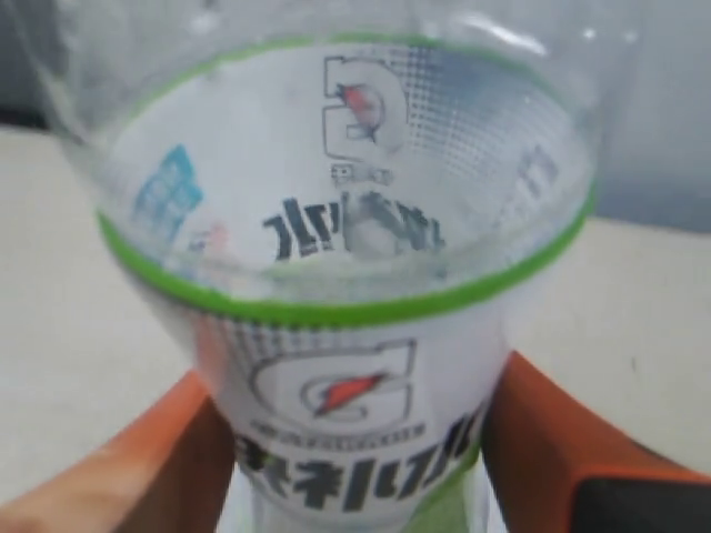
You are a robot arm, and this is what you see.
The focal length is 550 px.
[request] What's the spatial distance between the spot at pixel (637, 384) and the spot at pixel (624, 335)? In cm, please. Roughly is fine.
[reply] About 5 cm.
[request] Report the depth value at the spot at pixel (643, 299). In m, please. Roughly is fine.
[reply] About 0.48 m.
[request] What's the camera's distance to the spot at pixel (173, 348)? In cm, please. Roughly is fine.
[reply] About 43 cm.
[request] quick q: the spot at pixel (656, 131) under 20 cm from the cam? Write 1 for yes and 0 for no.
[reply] 0
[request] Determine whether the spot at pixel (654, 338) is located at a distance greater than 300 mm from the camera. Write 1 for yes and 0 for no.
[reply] 1
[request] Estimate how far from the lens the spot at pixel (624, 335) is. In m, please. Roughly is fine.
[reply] About 0.45 m.
